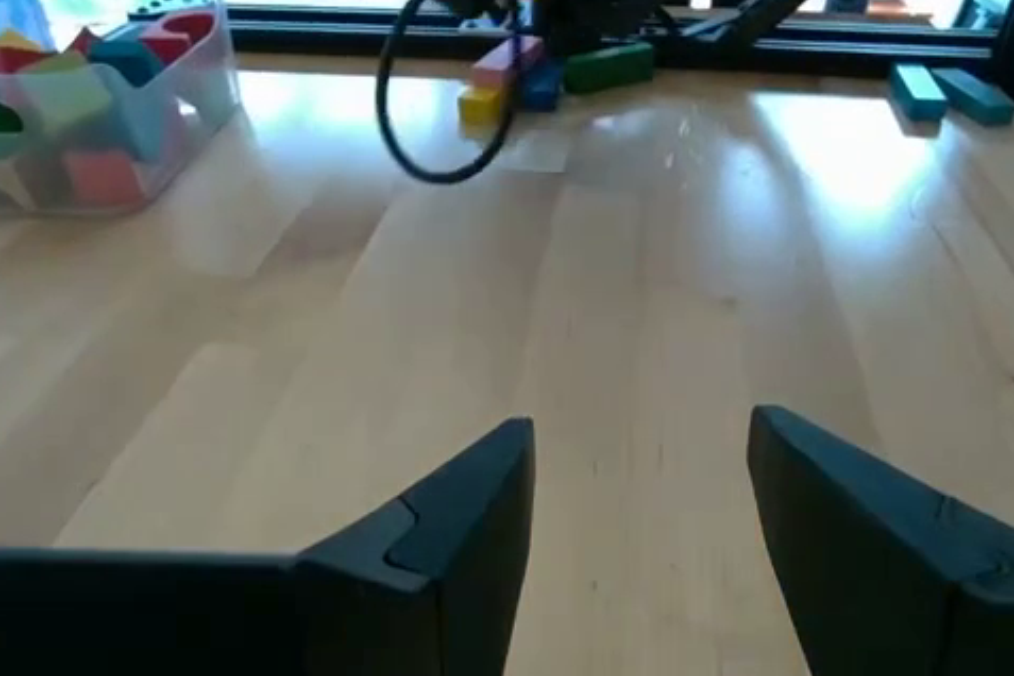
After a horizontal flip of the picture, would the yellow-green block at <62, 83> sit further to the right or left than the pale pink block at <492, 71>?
right

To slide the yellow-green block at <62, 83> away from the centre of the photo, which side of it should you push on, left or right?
right

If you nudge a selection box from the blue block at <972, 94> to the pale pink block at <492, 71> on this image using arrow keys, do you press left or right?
left

